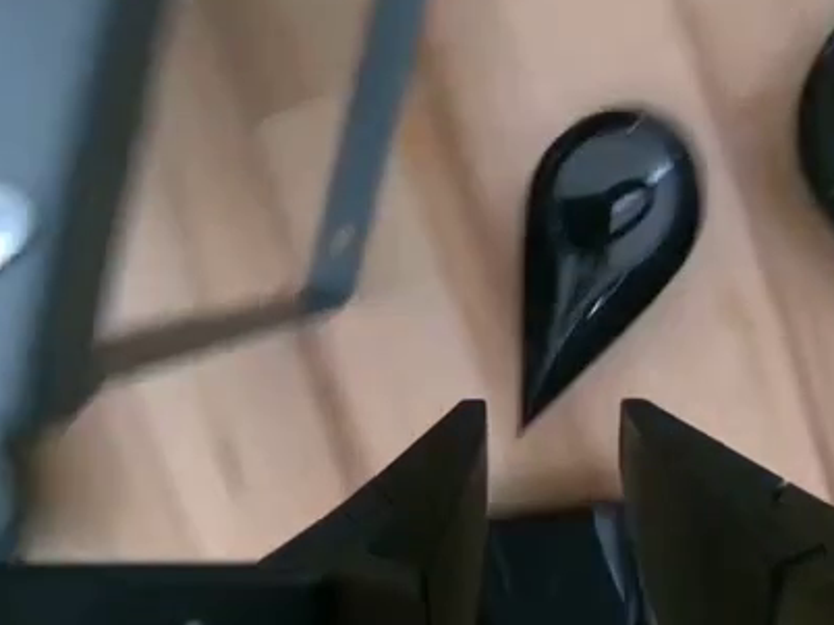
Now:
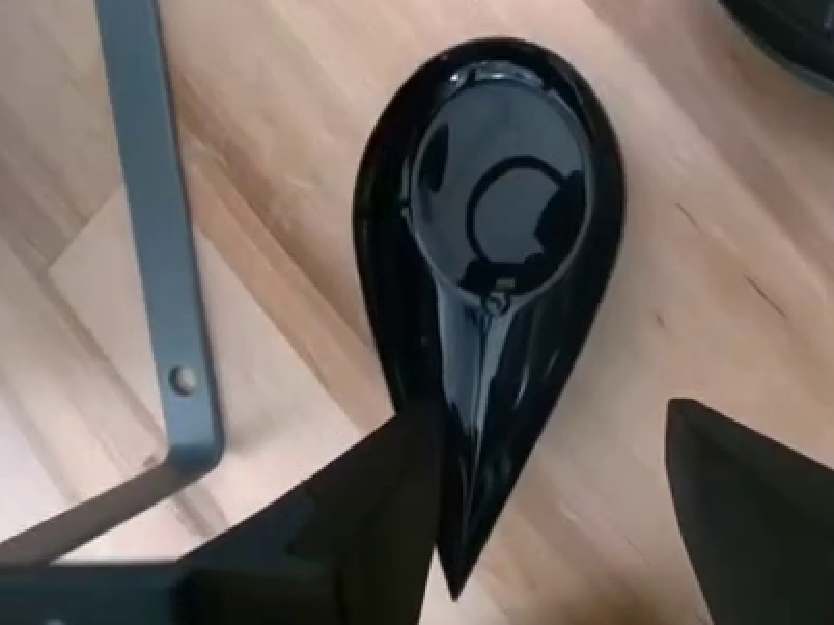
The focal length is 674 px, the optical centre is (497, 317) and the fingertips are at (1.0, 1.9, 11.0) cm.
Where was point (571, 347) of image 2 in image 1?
[629, 315]
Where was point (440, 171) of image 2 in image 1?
[588, 173]
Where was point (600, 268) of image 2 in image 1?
[661, 280]
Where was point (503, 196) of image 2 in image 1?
[622, 203]
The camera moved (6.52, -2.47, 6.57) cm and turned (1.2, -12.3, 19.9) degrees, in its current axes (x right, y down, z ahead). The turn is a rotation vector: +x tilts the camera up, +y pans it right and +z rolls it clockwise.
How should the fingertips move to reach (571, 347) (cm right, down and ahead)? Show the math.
In image 1: (629, 315)
Lens distortion: small
With the camera's turn undone = (629, 315) rotated by (-1.2, 12.3, -19.9) degrees = (778, 255)
Parallax in x = 778 - 571 = 207 px
Pixels from centre = 778 - 497 = 281 px
Depth = (focal length × move right - pixels from centre × move ahead) / parallax = (674 × 6.52 - 281 × 6.57) / 207 = (4394.48 - 1846.17) / 207 = 2548.31 / 207 = 12.3 cm
Right of the camera = (x - centre x) × depth / focal length = (571 - 497) × 12.3 / 674 = 1.4 cm
Down from the camera = (y - centre y) × depth / focal length = (347 - 317) × 12.3 / 674 = 0.5 cm
Offset = (right, down, depth) - fingertips = (1.4, 0.5, 12.3) - (1.0, 1.9, 11.0) = (0.4, -1.4, 1.3) cm
Between the fingers? no
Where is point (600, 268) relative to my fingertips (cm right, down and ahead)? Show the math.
In image 1: (661, 280)
Lens distortion: small
With the camera's turn undone = (661, 280) rotated by (-1.2, 12.3, -19.9) degrees = (799, 208)
Parallax in x = 799 - 600 = 199 px
Pixels from centre = 799 - 497 = 302 px
Depth = (focal length × move right - pixels from centre × move ahead) / parallax = (674 × 6.52 - 302 × 6.57) / 199 = (4394.48 - 1984.14) / 199 = 2410.34 / 199 = 12.1 cm
Right of the camera = (x - centre x) × depth / focal length = (600 - 497) × 12.1 / 674 = 1.8 cm
Down from the camera = (y - centre y) × depth / focal length = (268 - 317) × 12.1 / 674 = -0.9 cm
Offset = (right, down, depth) - fingertips = (1.8, -0.9, 12.1) - (1.0, 1.9, 11.0) = (0.8, -2.8, 1.1) cm
Between the fingers? no
